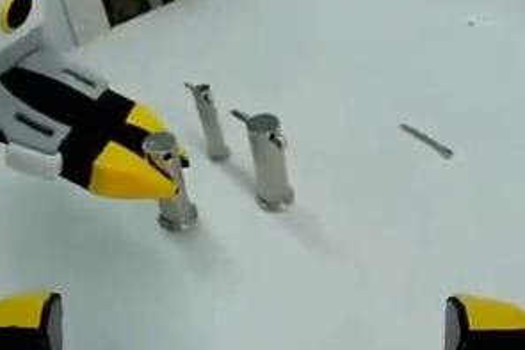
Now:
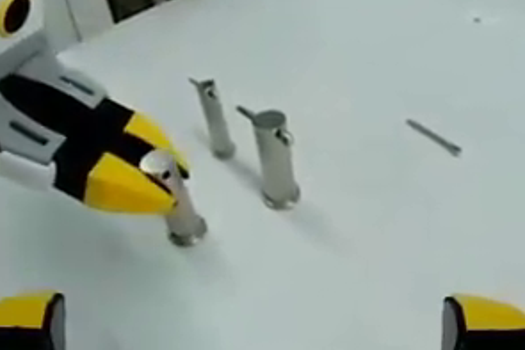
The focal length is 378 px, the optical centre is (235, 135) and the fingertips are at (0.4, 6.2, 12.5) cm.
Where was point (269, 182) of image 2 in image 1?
[263, 184]
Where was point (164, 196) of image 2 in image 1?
[165, 182]
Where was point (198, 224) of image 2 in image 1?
[189, 211]
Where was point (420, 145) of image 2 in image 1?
[414, 149]
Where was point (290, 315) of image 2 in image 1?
[283, 315]
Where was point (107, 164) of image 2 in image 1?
[111, 152]
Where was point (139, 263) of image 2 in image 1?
[136, 257]
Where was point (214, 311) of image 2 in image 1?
[210, 309]
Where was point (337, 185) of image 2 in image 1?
[330, 189]
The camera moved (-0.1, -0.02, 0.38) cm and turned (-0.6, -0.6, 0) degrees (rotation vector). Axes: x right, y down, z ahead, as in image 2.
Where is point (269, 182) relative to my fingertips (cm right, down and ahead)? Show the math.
Match in image 1: (263, 184)
Lens distortion: small
Corrected for the turn = (263, 184) rotated by (0.6, 0.6, 0) degrees = (267, 180)
Shift in x = 267 − 269 = -2 px, too small to triangulate
Estimated depth ≈ 23.3 cm
Right of the camera = (x − centre x) × depth / focal length = (269 − 235) × 23.3 / 378 = 2.1 cm
Down from the camera = (y − centre y) × depth / focal length = (182 − 135) × 23.3 / 378 = 2.9 cm
Offset = (right, down, depth) − fingertips = (2.1, 2.9, 23.3) − (0.4, 6.2, 12.5) = (1.7, -3.3, 10.8) cm
If I closed now, would that point be between the fingertips? no
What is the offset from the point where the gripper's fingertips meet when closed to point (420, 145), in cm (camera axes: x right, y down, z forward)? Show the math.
Match in image 1: (414, 149)
Lens distortion: too large to triangulate
Estimated depth ≈ 25.9 cm
Right of the camera ≈ 13.9 cm
Down from the camera ≈ 0.8 cm
Offset = (right, down, depth) − fingertips = (13.9, 0.8, 25.9) − (0.4, 6.2, 12.5) = (13.5, -5.4, 13.4) cm
If I closed now, would that point be between the fingertips? no
